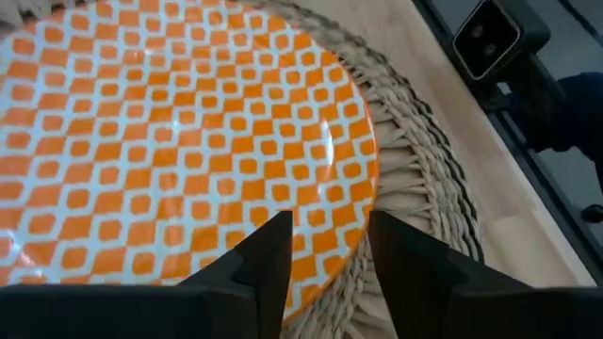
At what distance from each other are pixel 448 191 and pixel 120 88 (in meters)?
0.21

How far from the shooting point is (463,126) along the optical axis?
219 millimetres

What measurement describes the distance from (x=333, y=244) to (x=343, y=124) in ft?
0.24

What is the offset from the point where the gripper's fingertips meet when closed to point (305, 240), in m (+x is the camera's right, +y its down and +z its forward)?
(-0.009, 0.014, 0.038)

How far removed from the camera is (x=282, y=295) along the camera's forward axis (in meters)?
0.09

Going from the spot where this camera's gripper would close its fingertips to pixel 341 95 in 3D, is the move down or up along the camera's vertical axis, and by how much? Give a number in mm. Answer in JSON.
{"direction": "up", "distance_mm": 67}

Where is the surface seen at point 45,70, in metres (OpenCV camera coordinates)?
(-0.146, -0.058, 0.170)

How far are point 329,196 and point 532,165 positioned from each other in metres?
0.15

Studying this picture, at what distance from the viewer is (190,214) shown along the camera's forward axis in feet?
0.49

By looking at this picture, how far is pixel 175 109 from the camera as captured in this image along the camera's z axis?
177 millimetres

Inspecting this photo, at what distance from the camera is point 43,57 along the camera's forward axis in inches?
6.75

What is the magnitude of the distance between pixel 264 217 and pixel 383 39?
18.8 centimetres

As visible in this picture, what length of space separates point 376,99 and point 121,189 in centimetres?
16.7

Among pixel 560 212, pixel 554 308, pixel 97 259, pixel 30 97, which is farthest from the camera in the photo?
pixel 560 212

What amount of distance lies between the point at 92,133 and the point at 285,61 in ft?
0.40

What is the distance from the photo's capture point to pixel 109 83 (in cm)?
17.8

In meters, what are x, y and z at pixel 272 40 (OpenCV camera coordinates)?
(-0.021, -0.090, 0.206)

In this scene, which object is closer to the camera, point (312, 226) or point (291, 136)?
point (312, 226)

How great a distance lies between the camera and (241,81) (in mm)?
194

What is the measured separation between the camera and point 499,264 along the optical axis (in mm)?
172

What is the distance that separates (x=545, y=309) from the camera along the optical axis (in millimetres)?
38

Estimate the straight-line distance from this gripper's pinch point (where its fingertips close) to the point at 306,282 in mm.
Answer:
38

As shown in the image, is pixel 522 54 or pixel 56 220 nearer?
pixel 56 220

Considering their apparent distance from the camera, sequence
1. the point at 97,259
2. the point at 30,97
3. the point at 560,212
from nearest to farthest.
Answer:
the point at 97,259, the point at 30,97, the point at 560,212

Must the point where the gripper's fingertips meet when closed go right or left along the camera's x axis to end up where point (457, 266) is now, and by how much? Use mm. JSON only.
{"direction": "right", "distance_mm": 23}

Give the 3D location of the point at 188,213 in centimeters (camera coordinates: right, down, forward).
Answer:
(-5.7, 2.0, 15.0)
